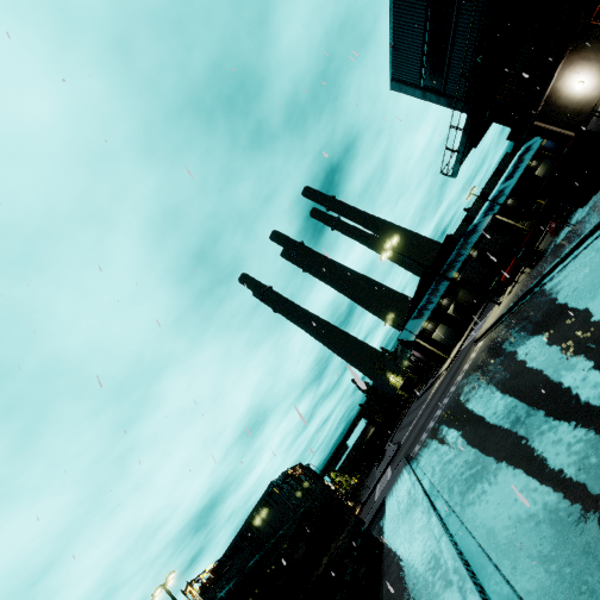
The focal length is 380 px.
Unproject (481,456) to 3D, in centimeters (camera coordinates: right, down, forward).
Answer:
(533, 458, 1161)

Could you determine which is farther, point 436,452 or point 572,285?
point 436,452

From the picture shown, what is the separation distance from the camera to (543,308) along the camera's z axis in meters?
15.7

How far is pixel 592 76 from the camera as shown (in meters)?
20.9

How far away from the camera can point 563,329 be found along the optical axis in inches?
446

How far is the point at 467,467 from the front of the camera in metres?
12.4

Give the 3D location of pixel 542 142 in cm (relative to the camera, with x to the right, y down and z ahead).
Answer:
(4351, -2848, 6972)

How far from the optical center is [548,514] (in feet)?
20.3

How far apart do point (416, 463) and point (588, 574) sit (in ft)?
68.9

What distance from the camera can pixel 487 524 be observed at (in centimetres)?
821

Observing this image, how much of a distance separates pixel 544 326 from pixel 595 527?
1021cm

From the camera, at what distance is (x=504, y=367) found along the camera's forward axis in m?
16.3

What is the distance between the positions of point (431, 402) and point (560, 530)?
1542 inches

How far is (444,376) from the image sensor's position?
4745 cm

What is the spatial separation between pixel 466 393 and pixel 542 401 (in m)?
13.5

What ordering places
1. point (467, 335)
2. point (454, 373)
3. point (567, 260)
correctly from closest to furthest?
point (567, 260), point (454, 373), point (467, 335)

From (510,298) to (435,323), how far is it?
3865 cm

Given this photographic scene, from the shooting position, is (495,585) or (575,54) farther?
(575,54)

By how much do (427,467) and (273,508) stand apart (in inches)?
2809

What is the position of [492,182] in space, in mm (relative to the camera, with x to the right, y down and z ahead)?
(39354, -24167, 79234)

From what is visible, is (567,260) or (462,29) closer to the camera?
(567,260)

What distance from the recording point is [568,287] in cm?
1381

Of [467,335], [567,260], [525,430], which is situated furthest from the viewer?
[467,335]
